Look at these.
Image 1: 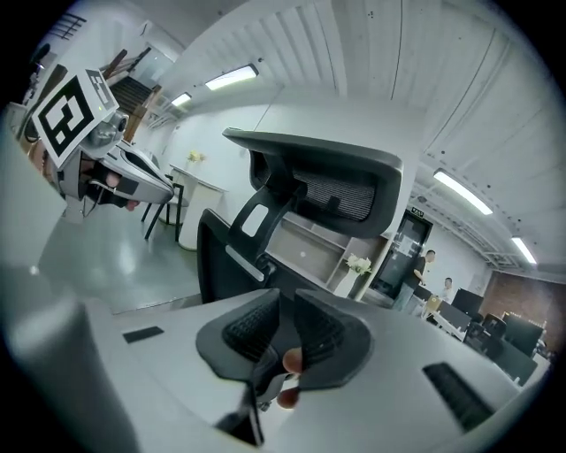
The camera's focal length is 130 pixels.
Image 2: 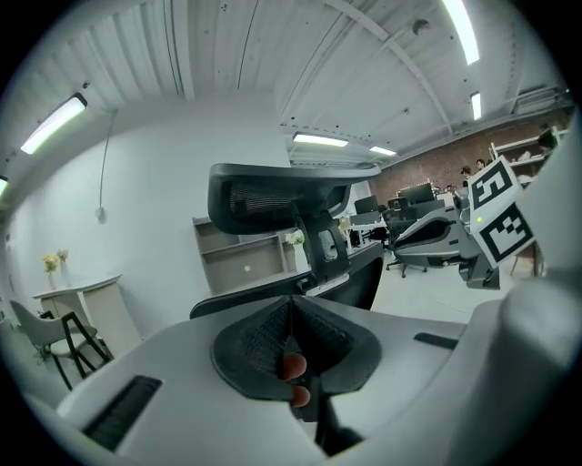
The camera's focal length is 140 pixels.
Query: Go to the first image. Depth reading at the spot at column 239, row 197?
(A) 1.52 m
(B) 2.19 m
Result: A
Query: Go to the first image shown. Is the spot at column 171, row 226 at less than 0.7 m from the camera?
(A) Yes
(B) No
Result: B
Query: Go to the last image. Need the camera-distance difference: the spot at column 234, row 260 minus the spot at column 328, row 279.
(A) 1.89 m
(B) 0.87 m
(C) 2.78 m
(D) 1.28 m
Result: B
